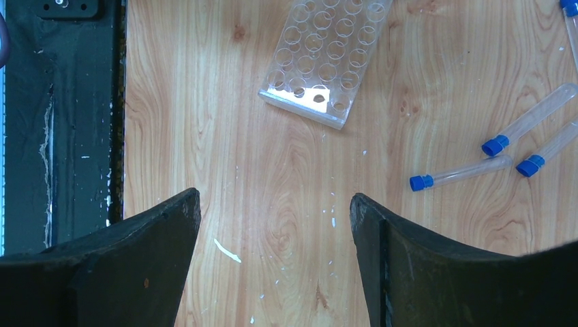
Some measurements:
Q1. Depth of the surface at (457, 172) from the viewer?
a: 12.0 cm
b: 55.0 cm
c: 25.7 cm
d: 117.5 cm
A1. c: 25.7 cm

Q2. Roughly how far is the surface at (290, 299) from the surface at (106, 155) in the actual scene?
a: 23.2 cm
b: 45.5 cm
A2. a: 23.2 cm

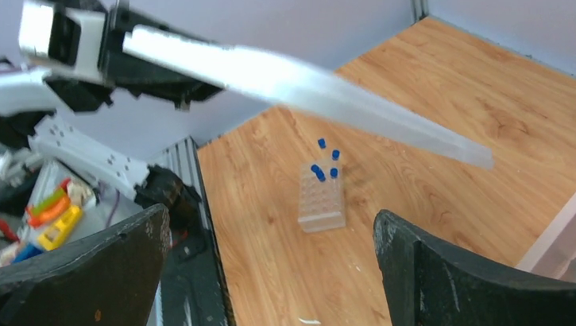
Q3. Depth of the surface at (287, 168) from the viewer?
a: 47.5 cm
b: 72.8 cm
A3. b: 72.8 cm

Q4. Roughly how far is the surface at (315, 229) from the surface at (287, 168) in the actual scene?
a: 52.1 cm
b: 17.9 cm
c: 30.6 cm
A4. b: 17.9 cm

